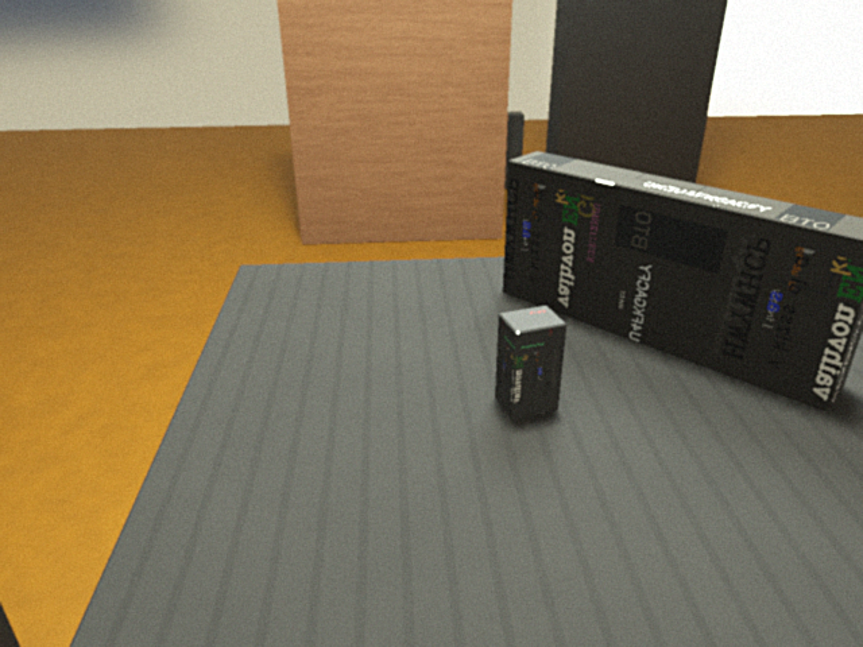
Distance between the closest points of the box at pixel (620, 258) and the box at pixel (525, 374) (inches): 3.4
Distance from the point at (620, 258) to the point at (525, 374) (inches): 4.8
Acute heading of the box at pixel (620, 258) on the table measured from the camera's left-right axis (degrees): 43
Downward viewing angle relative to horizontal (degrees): 28
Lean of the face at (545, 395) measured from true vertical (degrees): 0
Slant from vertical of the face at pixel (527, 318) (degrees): 90
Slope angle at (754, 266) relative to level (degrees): 90
